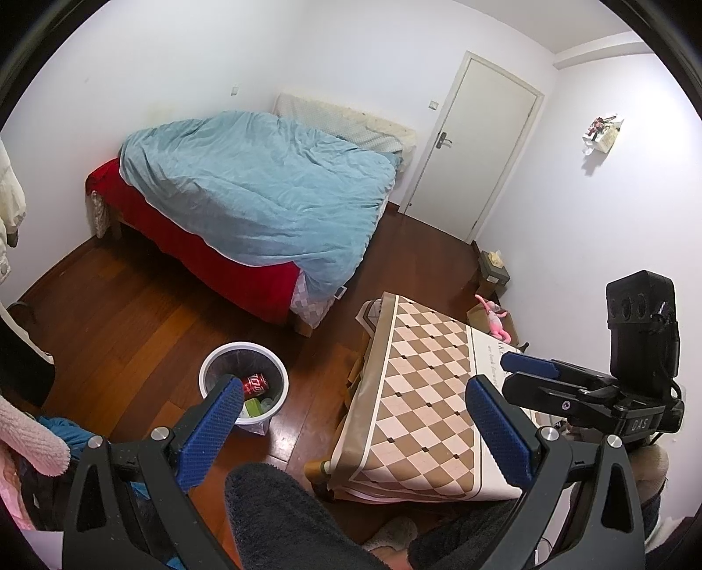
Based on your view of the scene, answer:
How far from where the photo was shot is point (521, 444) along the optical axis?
0.236 ft

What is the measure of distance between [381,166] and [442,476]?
70.88 inches

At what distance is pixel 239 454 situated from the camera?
710mm

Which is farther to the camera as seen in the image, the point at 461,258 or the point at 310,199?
the point at 461,258

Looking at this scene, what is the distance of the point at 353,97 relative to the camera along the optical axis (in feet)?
7.084

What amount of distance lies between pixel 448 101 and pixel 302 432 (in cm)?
288.0

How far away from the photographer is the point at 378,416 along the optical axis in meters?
0.525

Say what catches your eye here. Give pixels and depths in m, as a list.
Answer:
- shut door (478, 145): 2.211 m
- white waste bin (206, 372): 0.636 m
- checkered cloth (420, 394): 0.599 m
- blue duvet (262, 193): 0.872 m
- red can (256, 383): 0.741 m

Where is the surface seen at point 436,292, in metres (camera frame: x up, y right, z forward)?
(0.036, 0.578, 1.816)

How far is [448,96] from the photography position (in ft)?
6.479

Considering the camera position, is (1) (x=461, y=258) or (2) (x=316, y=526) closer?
(2) (x=316, y=526)

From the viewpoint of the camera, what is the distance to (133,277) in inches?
40.96

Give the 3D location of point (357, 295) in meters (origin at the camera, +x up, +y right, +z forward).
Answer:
(0.012, 0.025, 1.511)

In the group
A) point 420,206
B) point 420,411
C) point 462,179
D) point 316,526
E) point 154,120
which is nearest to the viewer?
point 316,526

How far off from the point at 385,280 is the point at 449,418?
3.992 feet

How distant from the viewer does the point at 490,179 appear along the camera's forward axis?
93.90 inches

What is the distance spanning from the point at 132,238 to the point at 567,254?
8.627ft

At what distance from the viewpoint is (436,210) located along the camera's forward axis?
272.7cm
